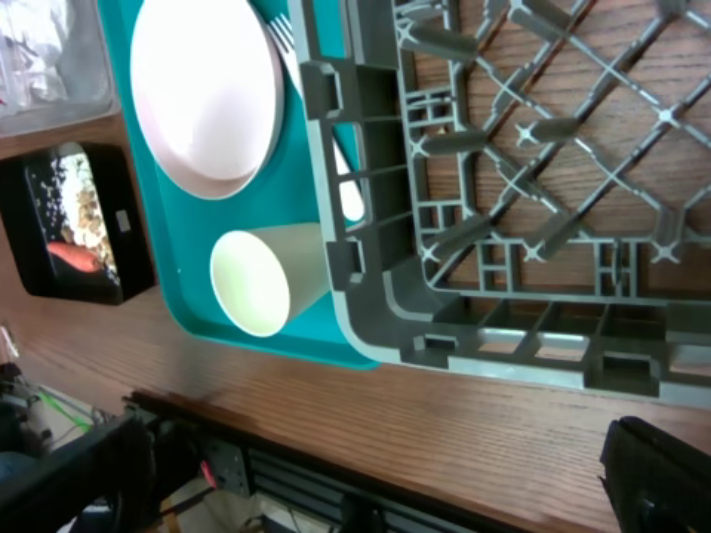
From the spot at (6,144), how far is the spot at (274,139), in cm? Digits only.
54.9
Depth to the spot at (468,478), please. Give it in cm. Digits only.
38.8
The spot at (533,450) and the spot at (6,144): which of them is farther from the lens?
spot at (6,144)
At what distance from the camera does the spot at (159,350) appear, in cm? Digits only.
61.6
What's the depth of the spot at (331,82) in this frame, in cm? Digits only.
26.5
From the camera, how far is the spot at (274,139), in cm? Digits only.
38.4
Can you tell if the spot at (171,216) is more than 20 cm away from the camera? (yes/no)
Yes.
